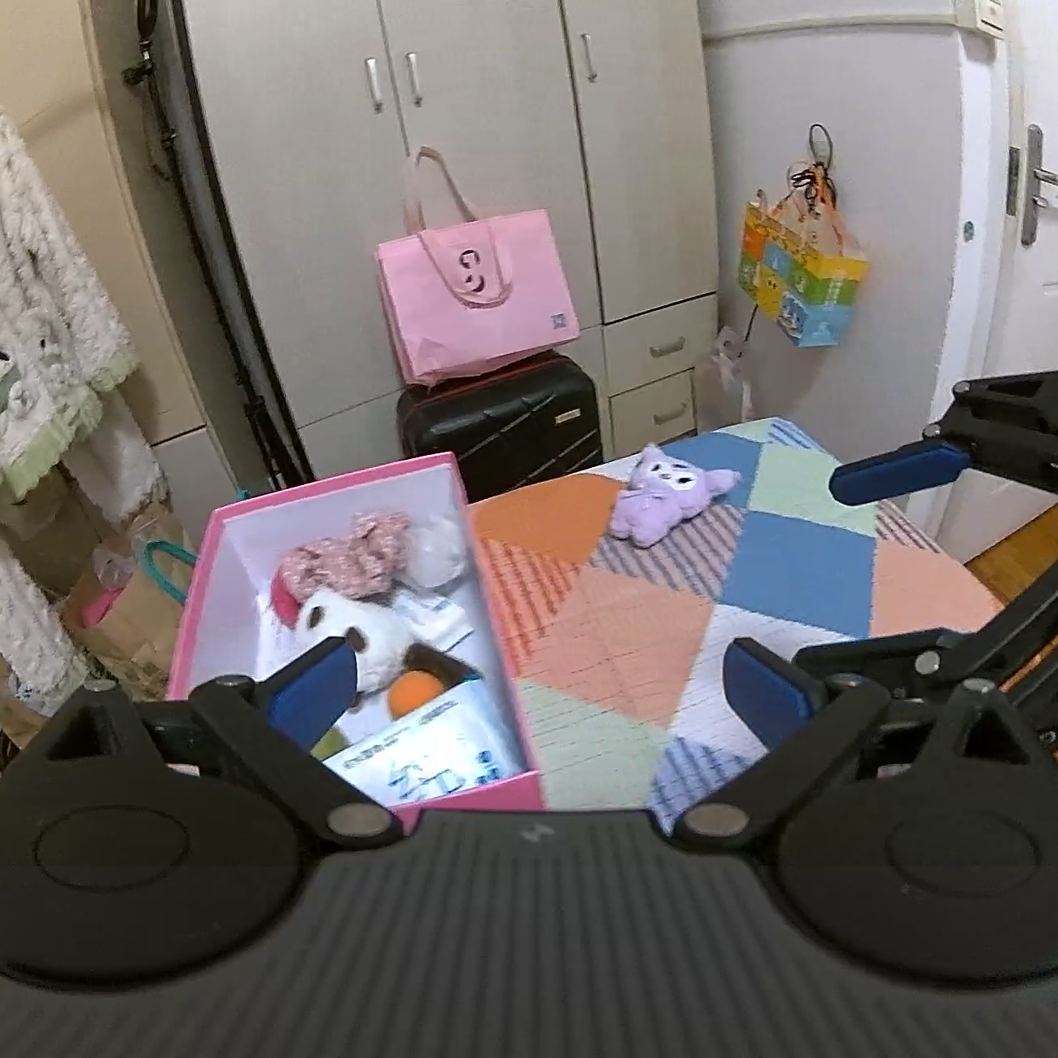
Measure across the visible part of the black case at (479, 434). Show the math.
True size ≈ 35.4 cm
Edges: (405, 453), (597, 404)
Size in the image = √((597 - 405)² + (453 - 404)²) = 198 px
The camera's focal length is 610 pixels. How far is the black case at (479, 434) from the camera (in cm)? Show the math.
Depth = focal length · true size / size in the image = 610 · 35.4 / 198 = 109.1 cm
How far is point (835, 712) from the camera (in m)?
0.08
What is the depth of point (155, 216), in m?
0.93
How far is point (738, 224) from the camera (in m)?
1.23
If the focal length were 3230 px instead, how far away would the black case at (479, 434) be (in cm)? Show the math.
Depth = focal length · true size / size in the image = 3230 · 35.4 / 198 = 577.5 cm
